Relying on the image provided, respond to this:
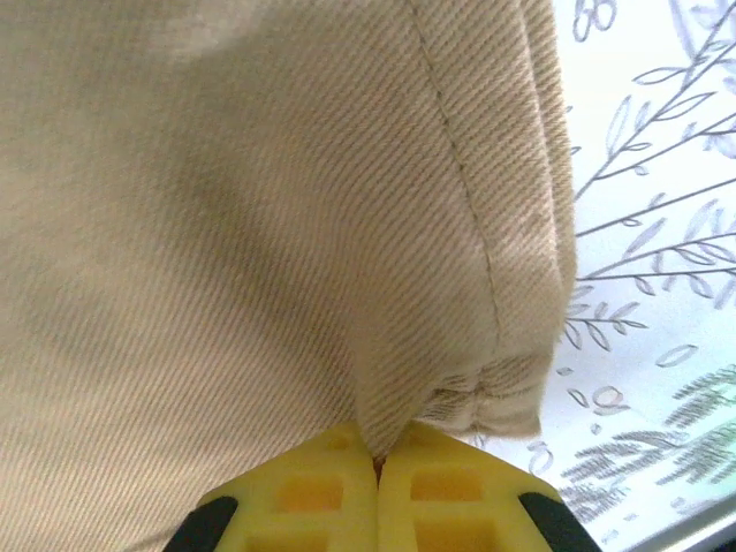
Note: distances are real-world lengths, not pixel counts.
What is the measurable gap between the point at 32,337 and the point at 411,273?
7.2 cm

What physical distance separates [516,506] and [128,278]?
7.3 cm

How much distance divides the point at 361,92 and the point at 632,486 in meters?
0.118

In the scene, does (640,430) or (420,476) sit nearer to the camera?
(420,476)

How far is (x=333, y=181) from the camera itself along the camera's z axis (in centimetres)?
7.3

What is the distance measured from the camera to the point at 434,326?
0.079 meters

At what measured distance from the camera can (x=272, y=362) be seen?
9.0cm

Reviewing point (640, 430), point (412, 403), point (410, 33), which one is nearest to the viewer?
point (410, 33)

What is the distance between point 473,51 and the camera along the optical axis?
62mm

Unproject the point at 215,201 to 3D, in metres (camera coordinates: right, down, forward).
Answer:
(-0.026, -0.013, 0.077)

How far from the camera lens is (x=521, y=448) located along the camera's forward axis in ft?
0.346

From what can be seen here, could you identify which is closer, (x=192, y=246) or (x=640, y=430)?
(x=192, y=246)

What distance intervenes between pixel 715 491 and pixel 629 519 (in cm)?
2.3

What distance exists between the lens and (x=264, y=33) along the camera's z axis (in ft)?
0.211

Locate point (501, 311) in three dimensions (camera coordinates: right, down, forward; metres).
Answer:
(0.024, 0.006, 0.079)

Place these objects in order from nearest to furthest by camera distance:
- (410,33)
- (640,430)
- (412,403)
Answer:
(410,33) → (412,403) → (640,430)

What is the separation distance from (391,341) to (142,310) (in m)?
0.046

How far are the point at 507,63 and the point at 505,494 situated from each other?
0.061 metres

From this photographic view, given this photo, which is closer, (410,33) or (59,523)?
(410,33)

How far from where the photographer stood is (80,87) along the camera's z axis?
0.066 metres

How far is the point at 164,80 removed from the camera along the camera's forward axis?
0.067 meters

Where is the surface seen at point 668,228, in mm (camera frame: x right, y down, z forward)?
(55, -9, 81)

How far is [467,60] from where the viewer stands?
0.063 metres
